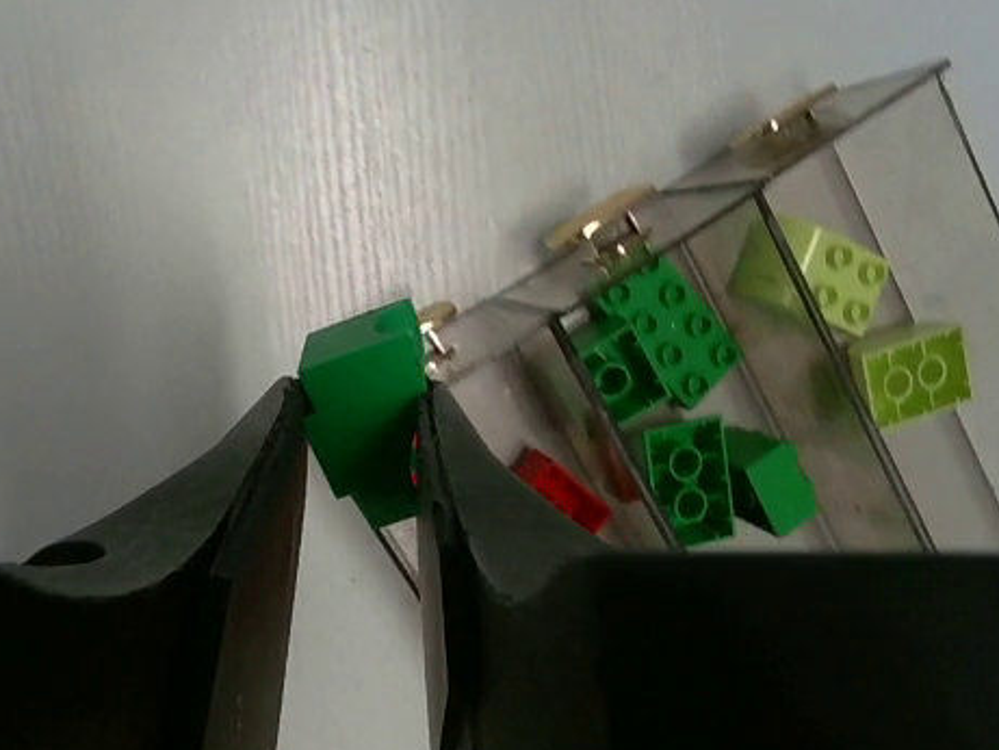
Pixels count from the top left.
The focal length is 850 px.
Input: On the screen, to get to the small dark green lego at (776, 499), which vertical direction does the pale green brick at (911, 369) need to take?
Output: down
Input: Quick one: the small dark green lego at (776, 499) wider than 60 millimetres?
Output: No.
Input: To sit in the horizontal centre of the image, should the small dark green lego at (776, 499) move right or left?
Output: left
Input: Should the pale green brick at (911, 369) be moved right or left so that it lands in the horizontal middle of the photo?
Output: left
